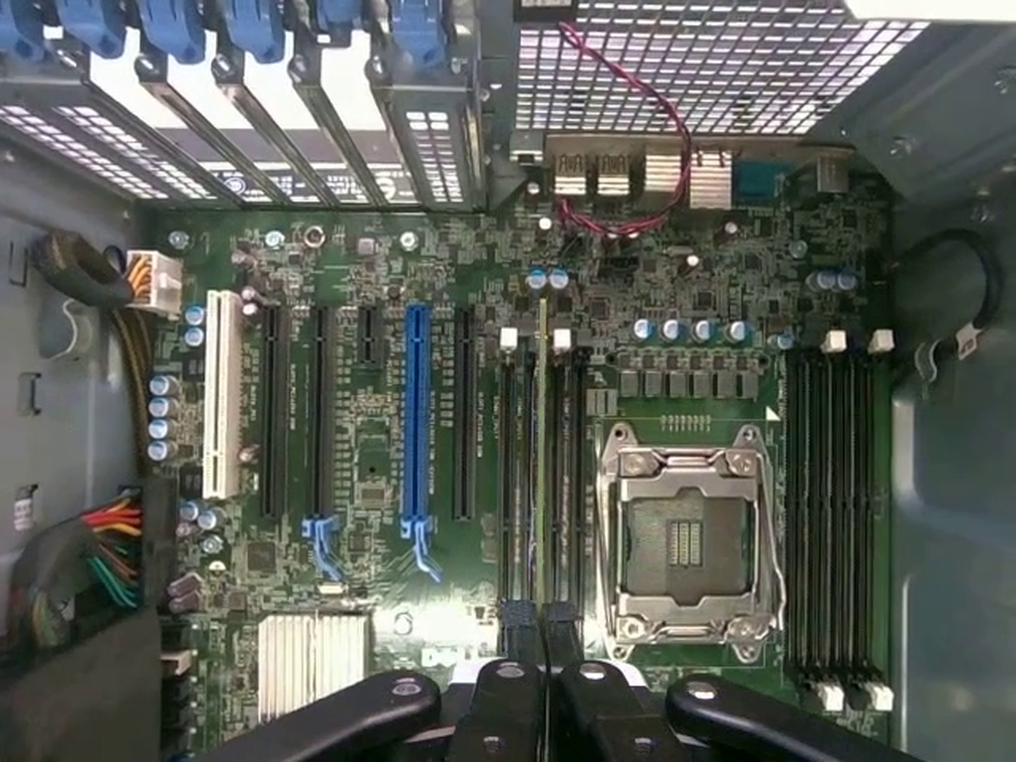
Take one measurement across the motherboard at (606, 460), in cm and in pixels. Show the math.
Real size: about 31.6 cm
Opposite edges: (161, 467), (888, 456)
Size in the image = sqrt((888 - 161)^2 + (467 - 456)^2) = 727 px
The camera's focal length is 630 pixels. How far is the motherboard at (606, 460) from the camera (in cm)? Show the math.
Depth = focal length * real size / size in the image = 630 * 31.6 / 727 = 27.4 cm
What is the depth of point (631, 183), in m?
0.262
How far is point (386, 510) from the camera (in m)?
0.269
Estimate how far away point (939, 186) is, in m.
0.213
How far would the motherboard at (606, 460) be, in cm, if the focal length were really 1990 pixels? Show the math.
Depth = focal length * real size / size in the image = 1990 * 31.6 / 727 = 86.5 cm
